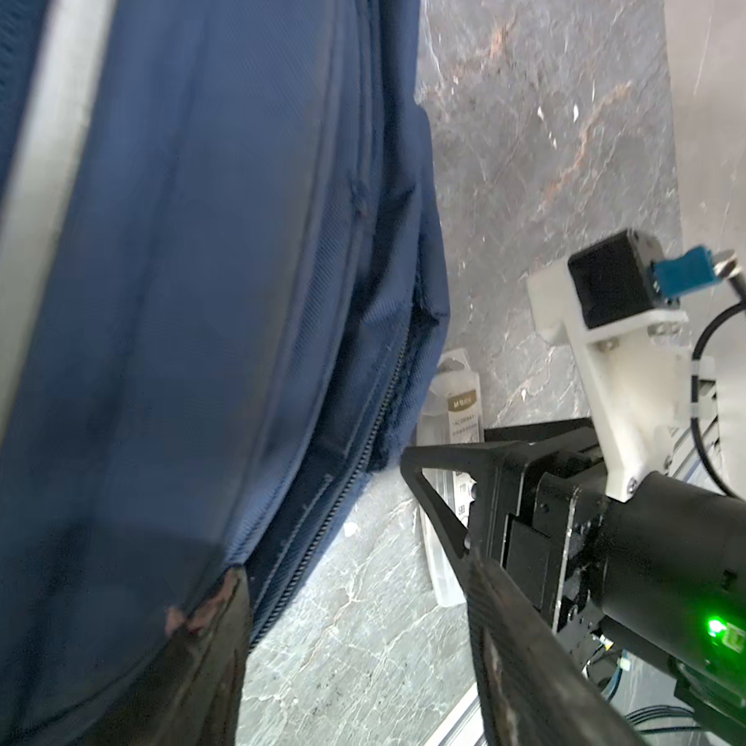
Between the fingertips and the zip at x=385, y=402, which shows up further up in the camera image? In the camera image, the zip at x=385, y=402 appears further up.
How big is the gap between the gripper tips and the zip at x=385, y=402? Around 6.8cm to the zip at x=385, y=402.
